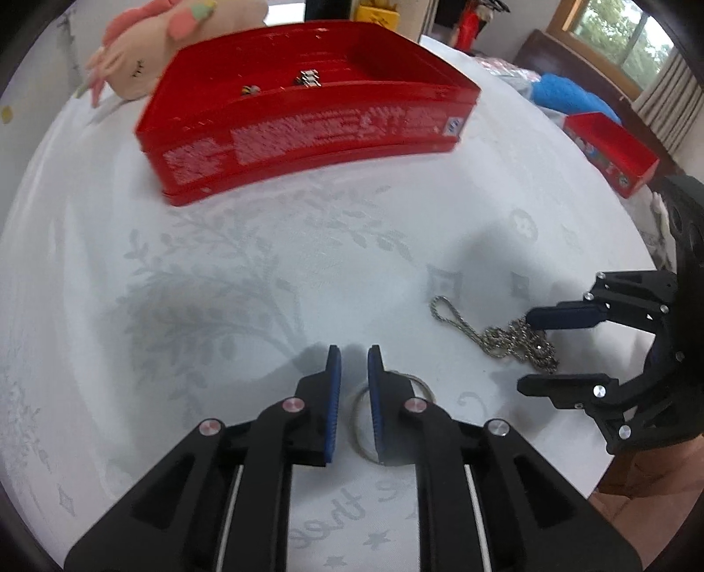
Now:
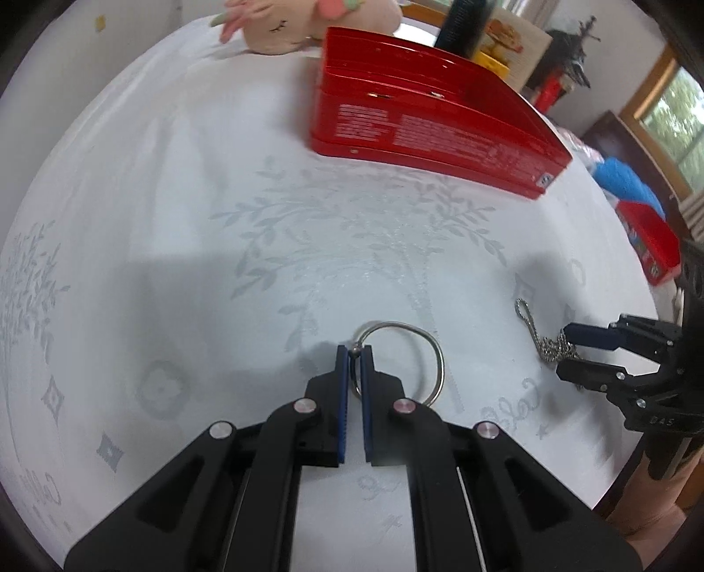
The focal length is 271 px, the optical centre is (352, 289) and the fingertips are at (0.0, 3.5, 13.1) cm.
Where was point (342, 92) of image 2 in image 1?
[158, 143]
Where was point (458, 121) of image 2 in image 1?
[307, 106]
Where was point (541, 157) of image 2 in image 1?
[436, 103]
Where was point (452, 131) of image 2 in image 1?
[300, 121]
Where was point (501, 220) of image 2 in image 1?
[400, 198]
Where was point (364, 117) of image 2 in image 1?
[193, 154]
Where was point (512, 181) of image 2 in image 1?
[409, 142]
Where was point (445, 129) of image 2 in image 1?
[289, 123]
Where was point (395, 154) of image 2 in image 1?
[248, 173]
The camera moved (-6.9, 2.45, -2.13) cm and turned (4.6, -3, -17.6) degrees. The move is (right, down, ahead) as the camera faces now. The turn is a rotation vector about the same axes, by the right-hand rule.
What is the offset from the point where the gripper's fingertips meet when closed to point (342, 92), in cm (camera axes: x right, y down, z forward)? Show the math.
Same point in image 1: (158, 143)
Lens distortion: too large to triangulate
Depth ≈ 14.1 cm
Right of the camera ≈ -0.7 cm
Down from the camera ≈ -12.7 cm
Offset = (right, down, depth) - fingertips = (-0.7, -12.7, 14.1) - (0.0, 3.5, 13.1) = (-0.7, -16.2, 1.0) cm
Between the fingers? no
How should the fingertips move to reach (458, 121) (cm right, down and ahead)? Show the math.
Same point in image 1: (307, 106)
Lens distortion: too large to triangulate
Depth ≈ 16.0 cm
Right of the camera ≈ 7.8 cm
Down from the camera ≈ -12.3 cm
Offset = (right, down, depth) - fingertips = (7.8, -12.3, 16.0) - (0.0, 3.5, 13.1) = (7.8, -15.8, 2.9) cm
Between the fingers? no
